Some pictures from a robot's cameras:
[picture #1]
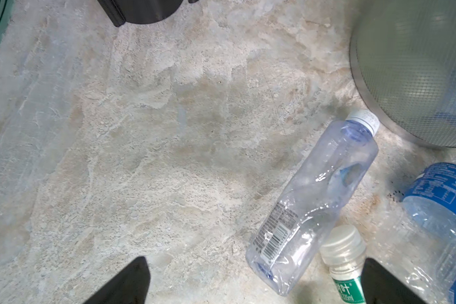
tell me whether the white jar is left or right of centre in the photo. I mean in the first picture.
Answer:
Right.
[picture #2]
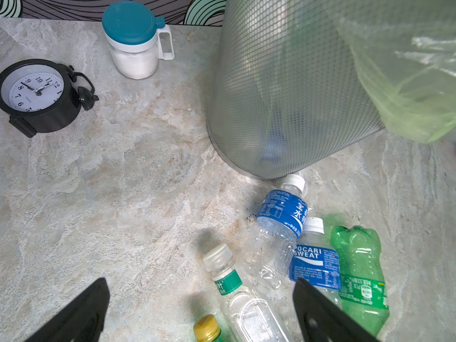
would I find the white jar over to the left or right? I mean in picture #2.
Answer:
Left.
